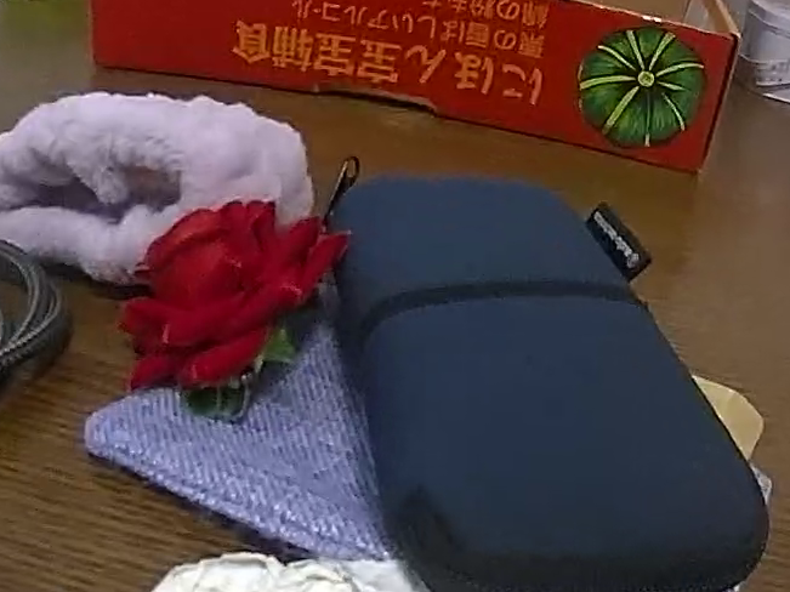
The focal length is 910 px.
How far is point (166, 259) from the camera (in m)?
0.203
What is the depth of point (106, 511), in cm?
18.6
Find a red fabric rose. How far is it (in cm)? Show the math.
Position in the image: (229, 290)
Edges: (175, 389), (270, 202)
Span in pixels = √((270 − 175)² + (389 − 202)²) = 210 px
Physical span ≈ 5.0 cm
Distance from the camera = focal length × physical span ÷ span in pixels = 910 × 5.0 ÷ 210 = 21.7 cm
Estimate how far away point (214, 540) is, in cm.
18.3
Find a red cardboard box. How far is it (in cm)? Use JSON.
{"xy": [416, 53], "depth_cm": 40.0}
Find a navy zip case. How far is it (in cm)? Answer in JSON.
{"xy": [538, 376], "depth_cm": 16.6}
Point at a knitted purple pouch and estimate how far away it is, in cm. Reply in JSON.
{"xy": [245, 442], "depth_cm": 20.0}
